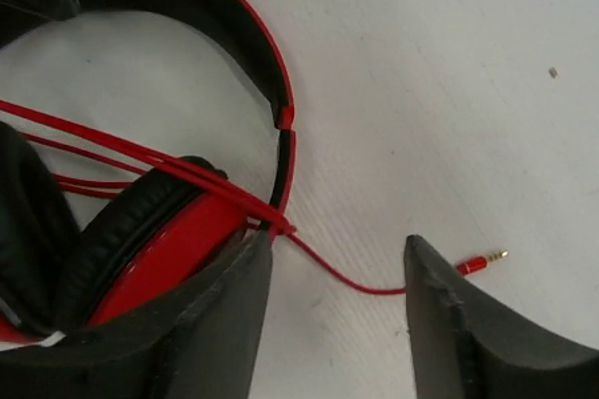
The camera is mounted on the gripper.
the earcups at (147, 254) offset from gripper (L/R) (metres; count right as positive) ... -0.07
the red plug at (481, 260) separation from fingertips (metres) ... 0.16
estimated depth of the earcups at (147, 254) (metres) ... 0.18
